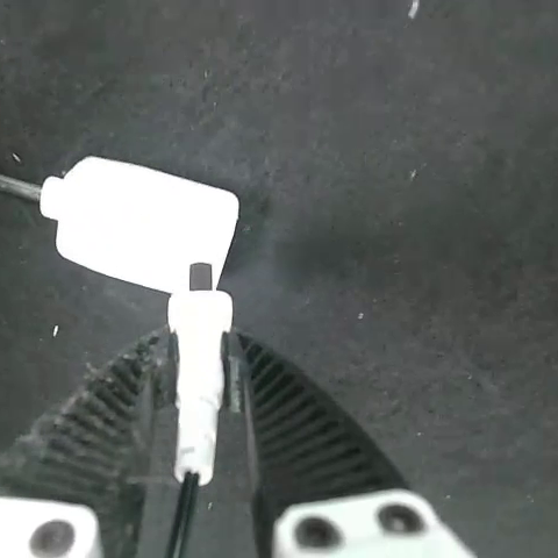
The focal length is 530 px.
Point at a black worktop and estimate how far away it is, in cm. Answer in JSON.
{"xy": [421, 140], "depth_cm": 15.1}
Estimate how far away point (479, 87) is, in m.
0.144
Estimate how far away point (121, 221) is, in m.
0.149
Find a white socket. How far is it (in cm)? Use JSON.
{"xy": [141, 222], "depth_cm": 14.8}
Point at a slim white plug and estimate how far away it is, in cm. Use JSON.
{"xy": [199, 371], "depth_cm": 12.5}
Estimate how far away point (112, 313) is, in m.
0.183
